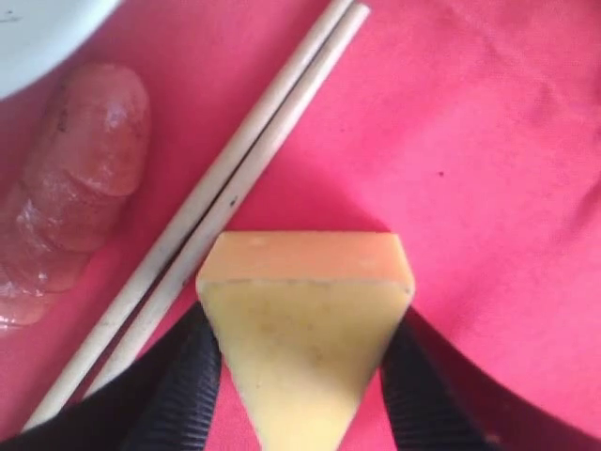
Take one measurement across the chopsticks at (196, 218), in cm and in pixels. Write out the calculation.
Physical size ≈ 1.4 cm
Endpoints: (180, 207), (218, 234)
Size in pixels = √((218 - 180)² + (234 - 207)²) = 47 px
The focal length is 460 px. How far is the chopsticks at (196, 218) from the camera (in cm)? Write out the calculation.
Depth = focal length × physical size / size in pixels = 460 × 1.4 / 47 = 13.7 cm
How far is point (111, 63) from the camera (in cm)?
11.9
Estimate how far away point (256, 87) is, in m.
0.128
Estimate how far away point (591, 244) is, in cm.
12.7
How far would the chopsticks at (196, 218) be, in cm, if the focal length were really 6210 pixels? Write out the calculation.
Depth = focal length × physical size / size in pixels = 6210 × 1.4 / 47 = 185.0 cm
